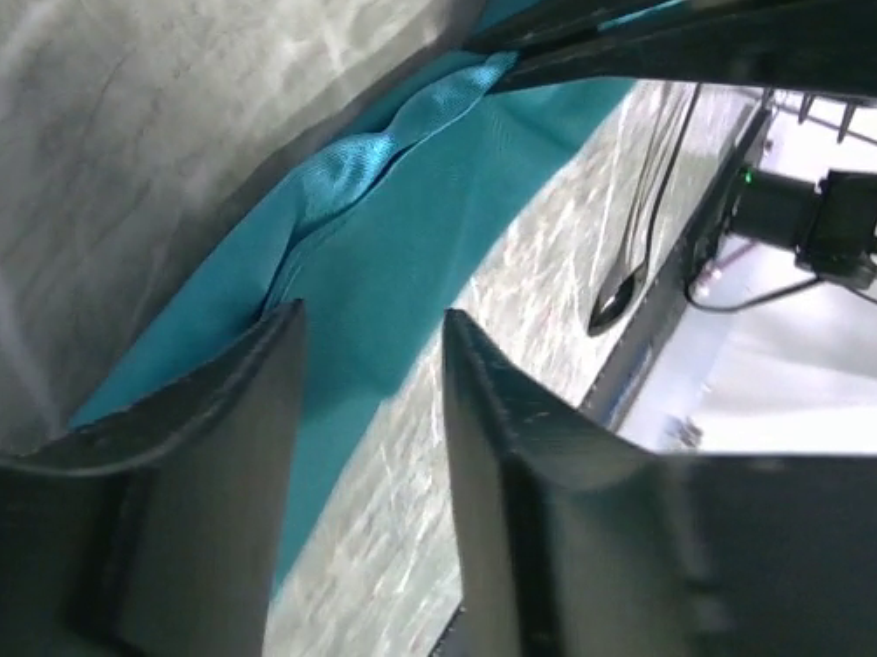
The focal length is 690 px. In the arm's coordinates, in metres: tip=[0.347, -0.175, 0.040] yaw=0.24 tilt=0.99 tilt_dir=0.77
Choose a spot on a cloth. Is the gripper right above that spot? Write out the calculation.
Cloth: at (376, 229)
Going straight down, the gripper lands at: (292, 288)
Offset right in the picture: about 0.031 m
Offset up in the picture: about 0.005 m
Picture right, in the arm's axes = (cos(yaw), sin(yaw)) = (cos(0.24), sin(0.24)) = (0.971, 0.238)
Picture up, in the arm's axes = (-sin(yaw), cos(yaw)) = (-0.238, 0.971)
Move = offset right * picture right + offset up * picture up = 0.031 * (0.971, 0.238) + 0.005 * (-0.238, 0.971) = (0.029, 0.012) m
Target = tip + move = (0.347, -0.175) + (0.029, 0.012) = (0.376, -0.163) m
Distance to move = sqrt(0.029^2 + 0.012^2) = 0.031 m
Lined up (within 0.02 m)? 0.031 >= 0.02, so no
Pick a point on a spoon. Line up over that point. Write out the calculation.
Spoon: at (624, 280)
Going straight down, the gripper lands at: (292, 288)
Offset right in the picture: about 0.269 m
Offset up in the picture: about -0.114 m
Picture right, in the arm's axes = (cos(yaw), sin(yaw)) = (cos(0.24), sin(0.24)) = (0.971, 0.238)
Picture up, in the arm's axes = (-sin(yaw), cos(yaw)) = (-0.238, 0.971)
Move = offset right * picture right + offset up * picture up = 0.269 * (0.971, 0.238) + (-0.114) * (-0.238, 0.971) = (0.288, -0.047) m
Target = tip + move = (0.347, -0.175) + (0.288, -0.047) = (0.635, -0.222) m
Distance to move = sqrt(0.288^2 + (-0.047)^2) = 0.292 m
Lined up to begin with (within 0.02 m)? 0.292 >= 0.02, so no
